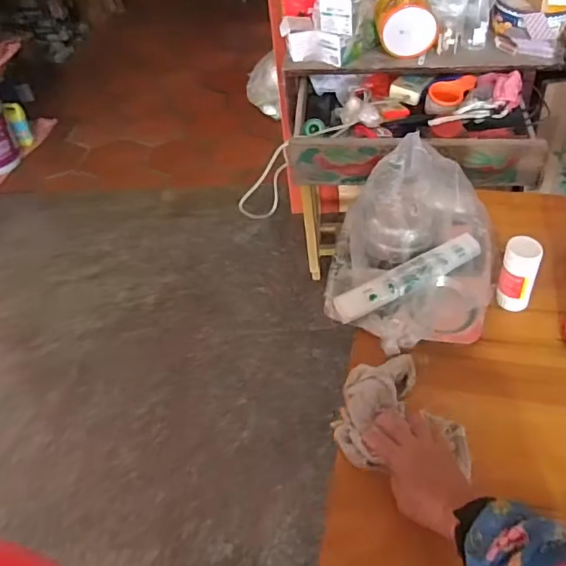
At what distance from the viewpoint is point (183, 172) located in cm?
261.5

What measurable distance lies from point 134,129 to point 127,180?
0.840 feet

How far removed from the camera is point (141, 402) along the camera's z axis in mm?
1471

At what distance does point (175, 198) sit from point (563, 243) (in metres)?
1.890

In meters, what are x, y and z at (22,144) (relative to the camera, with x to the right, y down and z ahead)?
(-1.246, -0.709, 2.601)

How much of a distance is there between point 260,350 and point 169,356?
0.906ft

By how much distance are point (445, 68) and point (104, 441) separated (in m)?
1.232

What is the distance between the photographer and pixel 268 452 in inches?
56.40

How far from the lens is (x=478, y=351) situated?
0.743 m

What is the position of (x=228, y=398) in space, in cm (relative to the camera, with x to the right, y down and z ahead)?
(-12.9, 29.1, 149.4)

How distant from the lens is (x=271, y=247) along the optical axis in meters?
1.992

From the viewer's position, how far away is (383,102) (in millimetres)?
1155

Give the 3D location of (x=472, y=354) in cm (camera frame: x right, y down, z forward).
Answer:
(28.2, 9.8, 74.1)

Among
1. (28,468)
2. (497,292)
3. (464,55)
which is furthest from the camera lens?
(28,468)

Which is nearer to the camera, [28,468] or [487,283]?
[487,283]

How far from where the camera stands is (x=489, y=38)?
110.4cm

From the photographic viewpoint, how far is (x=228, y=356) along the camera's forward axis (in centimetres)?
170.1

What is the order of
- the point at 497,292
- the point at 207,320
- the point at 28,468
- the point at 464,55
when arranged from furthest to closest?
1. the point at 207,320
2. the point at 28,468
3. the point at 464,55
4. the point at 497,292

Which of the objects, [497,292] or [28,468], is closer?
[497,292]

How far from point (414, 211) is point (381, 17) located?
539 mm

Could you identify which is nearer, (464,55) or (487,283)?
(487,283)

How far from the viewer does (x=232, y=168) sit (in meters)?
2.714

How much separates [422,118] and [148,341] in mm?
1095
